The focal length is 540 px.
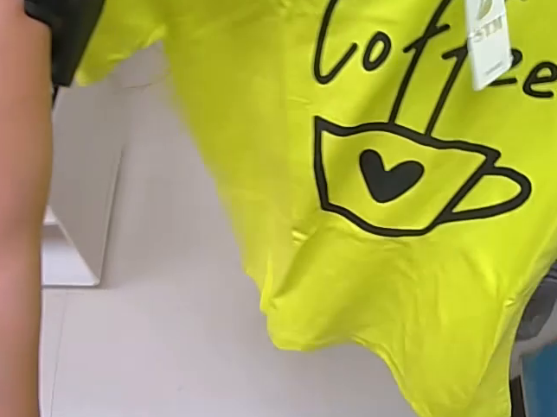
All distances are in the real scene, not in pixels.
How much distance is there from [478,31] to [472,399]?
391 mm

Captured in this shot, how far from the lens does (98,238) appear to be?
1.479 m

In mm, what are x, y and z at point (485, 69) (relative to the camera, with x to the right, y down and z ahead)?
(141, -102, 347)

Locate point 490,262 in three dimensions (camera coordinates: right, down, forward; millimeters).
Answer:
(207, 51, 493)

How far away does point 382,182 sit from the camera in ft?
1.659

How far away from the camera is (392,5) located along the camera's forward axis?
0.382 metres

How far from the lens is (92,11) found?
0.331 m

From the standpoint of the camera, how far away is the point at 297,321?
0.650 metres

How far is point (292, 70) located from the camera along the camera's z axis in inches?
18.05

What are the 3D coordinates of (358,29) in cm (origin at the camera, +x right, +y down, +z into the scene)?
(6.1, -14.5, 40.9)

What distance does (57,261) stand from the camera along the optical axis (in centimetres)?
126.6

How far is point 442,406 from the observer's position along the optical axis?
552 millimetres

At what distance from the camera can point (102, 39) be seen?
0.428m
